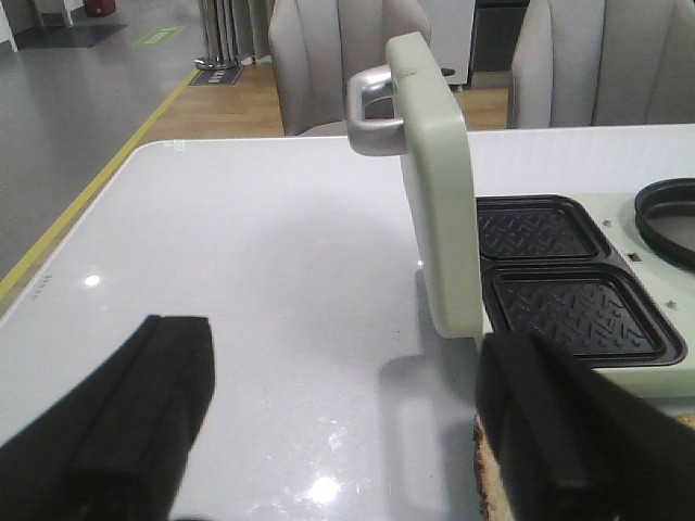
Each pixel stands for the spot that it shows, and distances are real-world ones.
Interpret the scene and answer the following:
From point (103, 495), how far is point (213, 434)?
14.63 inches

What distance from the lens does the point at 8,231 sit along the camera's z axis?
218.5cm

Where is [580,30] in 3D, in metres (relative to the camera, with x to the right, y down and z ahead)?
(0.550, -0.488, 1.274)

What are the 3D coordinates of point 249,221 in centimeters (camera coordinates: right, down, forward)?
(-12.6, -1.8, 67.5)

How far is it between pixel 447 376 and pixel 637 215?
243 millimetres

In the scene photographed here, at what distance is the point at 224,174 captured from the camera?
2.593 feet

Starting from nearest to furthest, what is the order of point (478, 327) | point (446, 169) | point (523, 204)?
point (446, 169) < point (478, 327) < point (523, 204)

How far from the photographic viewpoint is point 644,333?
41.3cm

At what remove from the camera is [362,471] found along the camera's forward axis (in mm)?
382

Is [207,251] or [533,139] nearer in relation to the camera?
[207,251]

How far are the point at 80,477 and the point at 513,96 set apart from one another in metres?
1.301

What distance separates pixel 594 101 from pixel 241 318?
1162 millimetres

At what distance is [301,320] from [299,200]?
0.790 ft

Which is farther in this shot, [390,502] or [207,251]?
[207,251]

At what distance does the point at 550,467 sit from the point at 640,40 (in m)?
1.443

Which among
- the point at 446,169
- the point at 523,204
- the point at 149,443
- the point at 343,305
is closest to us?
the point at 149,443

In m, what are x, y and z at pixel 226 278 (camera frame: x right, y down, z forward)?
(-0.132, 0.045, 0.578)

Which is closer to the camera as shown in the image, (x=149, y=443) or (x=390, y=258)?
(x=149, y=443)

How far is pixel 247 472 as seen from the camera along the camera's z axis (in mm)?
386

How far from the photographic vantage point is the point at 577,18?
126.7 centimetres

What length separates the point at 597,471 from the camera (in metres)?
0.073

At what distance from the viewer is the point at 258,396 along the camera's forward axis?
0.443 meters

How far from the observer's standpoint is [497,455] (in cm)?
9.5
